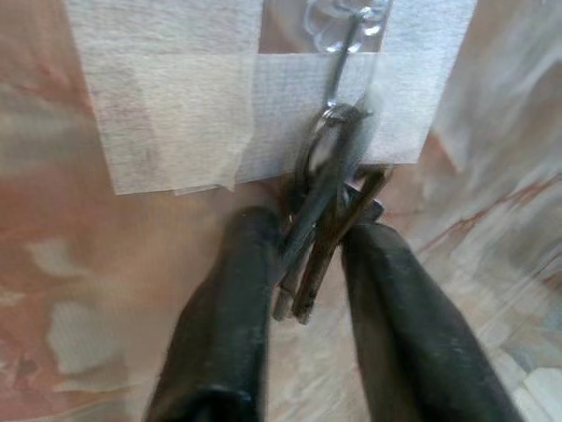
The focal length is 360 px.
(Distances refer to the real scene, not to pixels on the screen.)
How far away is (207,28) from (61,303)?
8.9 cm

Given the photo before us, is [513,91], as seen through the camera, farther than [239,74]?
Yes

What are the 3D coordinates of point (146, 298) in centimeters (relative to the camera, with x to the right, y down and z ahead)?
(-4.6, 2.9, 12.0)

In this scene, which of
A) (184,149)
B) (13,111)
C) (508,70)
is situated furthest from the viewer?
(508,70)

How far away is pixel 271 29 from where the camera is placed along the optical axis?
8.3 centimetres

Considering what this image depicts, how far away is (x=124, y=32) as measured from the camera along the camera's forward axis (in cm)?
7.0

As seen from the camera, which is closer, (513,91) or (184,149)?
(184,149)

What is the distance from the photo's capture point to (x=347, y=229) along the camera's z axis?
10.1 centimetres

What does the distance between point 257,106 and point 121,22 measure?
0.118 ft

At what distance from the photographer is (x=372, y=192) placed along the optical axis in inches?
4.14

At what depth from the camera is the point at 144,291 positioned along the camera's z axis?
0.12m

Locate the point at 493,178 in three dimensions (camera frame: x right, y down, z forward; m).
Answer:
(0.112, -0.018, 0.188)

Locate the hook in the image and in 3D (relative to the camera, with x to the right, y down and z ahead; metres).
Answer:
[344,54], at (0.017, -0.042, 0.095)

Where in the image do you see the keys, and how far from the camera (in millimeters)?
[327, 212], 104 millimeters

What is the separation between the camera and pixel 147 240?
0.345 ft

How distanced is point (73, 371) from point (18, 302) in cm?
4.2

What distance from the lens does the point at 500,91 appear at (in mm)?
140

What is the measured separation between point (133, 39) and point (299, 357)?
7.53 inches

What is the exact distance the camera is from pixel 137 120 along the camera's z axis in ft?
0.27
